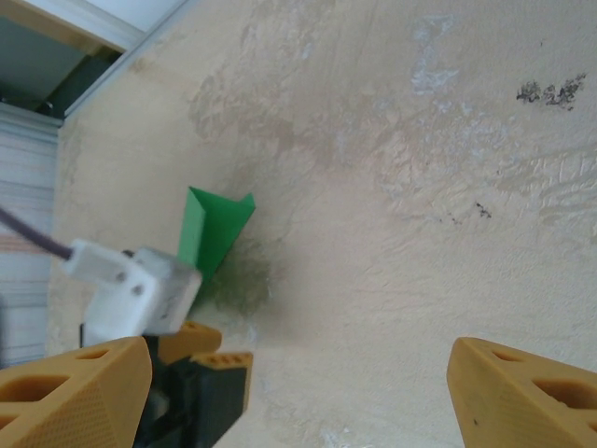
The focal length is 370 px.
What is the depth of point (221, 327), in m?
0.359
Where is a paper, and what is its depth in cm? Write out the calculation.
Pixel: (214, 233)
Endpoints: (206, 281), (221, 197)
Size in pixels = √((221 - 206)² + (281 - 197)²) = 85 px
Physical size ≈ 8.8 cm
Depth = focal length × physical size / size in pixels = 370 × 8.8 / 85 = 38.3 cm
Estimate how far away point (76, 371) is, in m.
0.073
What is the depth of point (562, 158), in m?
0.198
